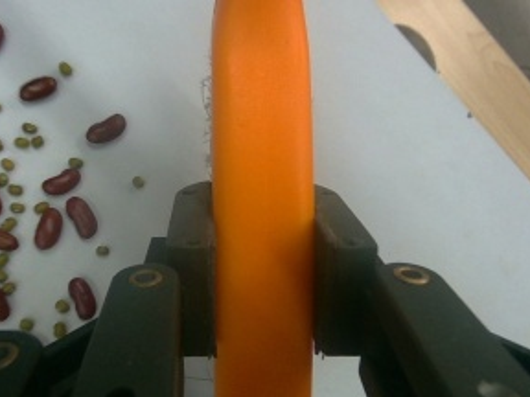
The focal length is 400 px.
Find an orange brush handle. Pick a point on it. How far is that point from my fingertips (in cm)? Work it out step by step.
Where the fingertips would meet: at (255, 251), depth ≈ 11.2 cm
Orange brush handle: at (260, 81), depth ≈ 7.5 cm
Forward = object depth − fingertip depth = 7.5 − 11.2 = -3.7 cm
Right of the fingertips ≈ -0.2 cm
Down from the fingertips ≈ -3.5 cm
Distance = √(forward² + right² + down²) = √((-3.7)² + (-0.2)² + (-3.5)²) = 5.1 cm
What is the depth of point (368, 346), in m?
0.077
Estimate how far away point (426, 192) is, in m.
0.227
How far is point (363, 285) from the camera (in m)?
0.077
